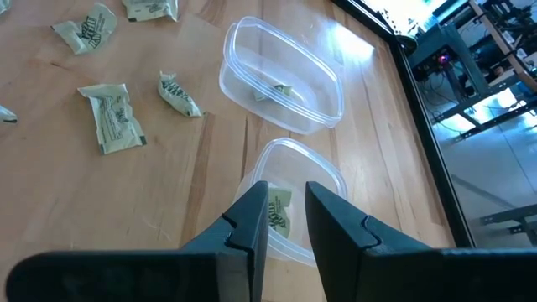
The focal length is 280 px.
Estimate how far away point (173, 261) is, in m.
0.035
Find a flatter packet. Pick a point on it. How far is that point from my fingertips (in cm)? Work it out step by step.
Where the fingertips would meet: pixel (294, 196), depth: about 10.9 cm
Flatter packet: pixel (120, 134), depth: about 20.1 cm
Ahead = object depth - fingertip depth = 20.1 - 10.9 = 9.2 cm
Right of the fingertips: about -11.9 cm
Down from the fingertips: about -2.9 cm
Distance = sqrt(ahead^2 + right^2 + down^2) = sqrt(9.2^2 + (-11.9)^2 + (-2.9)^2) = 15.3 cm
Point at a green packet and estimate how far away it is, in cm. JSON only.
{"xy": [278, 194], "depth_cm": 22.7}
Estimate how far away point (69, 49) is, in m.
0.211
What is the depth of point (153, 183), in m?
0.202
